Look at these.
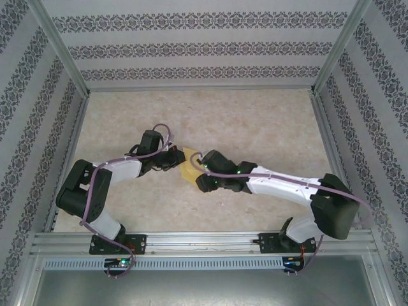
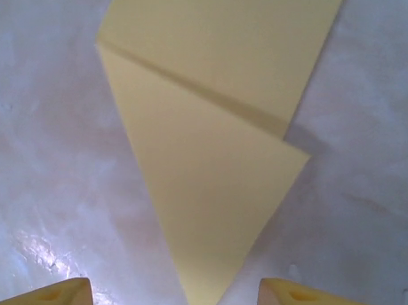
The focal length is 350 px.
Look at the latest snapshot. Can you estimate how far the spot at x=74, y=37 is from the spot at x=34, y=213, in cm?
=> around 10.2 centimeters
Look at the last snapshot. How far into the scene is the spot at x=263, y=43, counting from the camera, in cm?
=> around 18.1 centimeters
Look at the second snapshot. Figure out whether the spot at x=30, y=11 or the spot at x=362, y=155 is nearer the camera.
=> the spot at x=362, y=155
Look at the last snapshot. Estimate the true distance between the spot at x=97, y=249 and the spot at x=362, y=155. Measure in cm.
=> around 14.0 centimeters
